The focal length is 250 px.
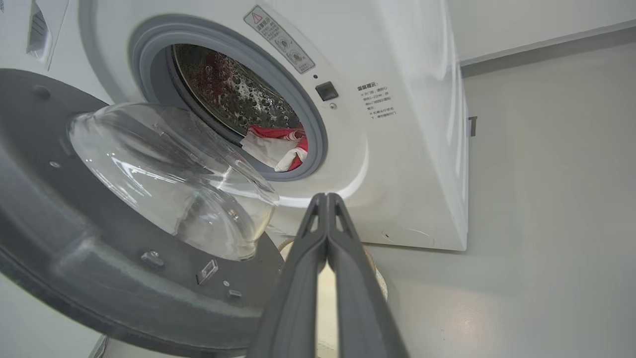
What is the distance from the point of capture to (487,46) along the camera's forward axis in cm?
68.1

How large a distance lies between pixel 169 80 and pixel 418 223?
514 millimetres

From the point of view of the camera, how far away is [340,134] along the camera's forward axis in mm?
352

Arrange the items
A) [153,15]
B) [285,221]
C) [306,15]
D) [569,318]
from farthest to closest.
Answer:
[285,221] → [569,318] → [153,15] → [306,15]

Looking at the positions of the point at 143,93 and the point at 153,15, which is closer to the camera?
the point at 153,15

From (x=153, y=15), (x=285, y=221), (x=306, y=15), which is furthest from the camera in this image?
(x=285, y=221)

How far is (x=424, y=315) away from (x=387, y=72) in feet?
1.55

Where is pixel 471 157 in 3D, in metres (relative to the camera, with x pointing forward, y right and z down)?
(0.655, 0.419, -0.108)

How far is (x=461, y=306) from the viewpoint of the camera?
47.5cm

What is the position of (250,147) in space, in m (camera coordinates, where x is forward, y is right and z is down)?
(0.545, -0.151, -0.112)

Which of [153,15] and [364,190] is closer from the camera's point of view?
[153,15]

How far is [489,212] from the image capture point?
1.810ft

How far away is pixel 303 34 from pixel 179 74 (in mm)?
307

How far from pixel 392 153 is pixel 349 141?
0.07 m

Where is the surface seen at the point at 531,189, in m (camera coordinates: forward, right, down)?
(0.532, 0.481, -0.019)

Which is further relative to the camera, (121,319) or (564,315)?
(564,315)

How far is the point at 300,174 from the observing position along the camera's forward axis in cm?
47.4

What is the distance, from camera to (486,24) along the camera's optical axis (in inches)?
25.08

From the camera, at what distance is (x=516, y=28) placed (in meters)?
0.62

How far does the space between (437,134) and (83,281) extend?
1.216ft

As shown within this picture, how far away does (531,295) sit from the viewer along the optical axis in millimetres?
427

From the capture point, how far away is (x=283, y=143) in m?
0.56

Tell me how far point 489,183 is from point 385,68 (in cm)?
50.6
